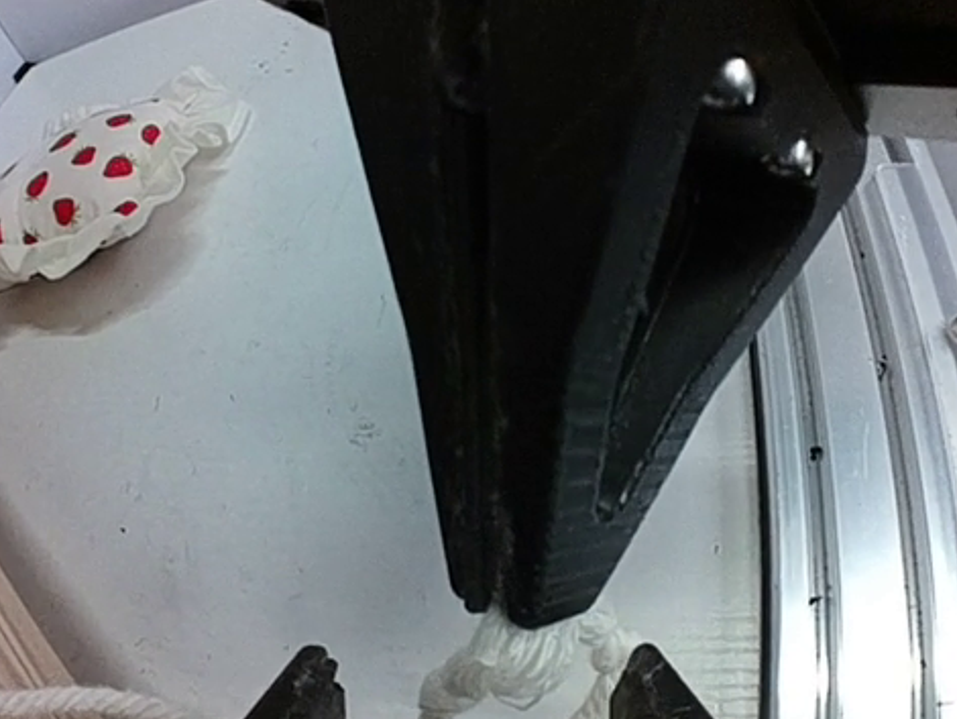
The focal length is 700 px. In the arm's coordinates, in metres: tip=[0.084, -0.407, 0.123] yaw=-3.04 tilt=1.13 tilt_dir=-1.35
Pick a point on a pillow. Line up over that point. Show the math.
Pillow: at (106, 166)
Spot straight below the gripper: (479, 682)
Offset right in the image ≈ -0.224 m
Offset up in the image ≈ 0.258 m
Image right, in the arm's axes = (cos(yaw), sin(yaw)) = (cos(-3.04), sin(-3.04)) = (-0.995, -0.101)
Image up, in the arm's axes = (-sin(yaw), cos(yaw)) = (0.101, -0.995)
Move = offset right × image right + offset up × image up = -0.224 × (-0.995, -0.101) + 0.258 × (0.101, -0.995) = (0.249, -0.234) m
New position = tip + move = (0.084, -0.407) + (0.249, -0.234) = (0.333, -0.641) m
Length of the move = √(0.249² + (-0.234)²) = 0.342 m
Lined up before moving (within 0.02 m)? 0.342 ≥ 0.02, so no
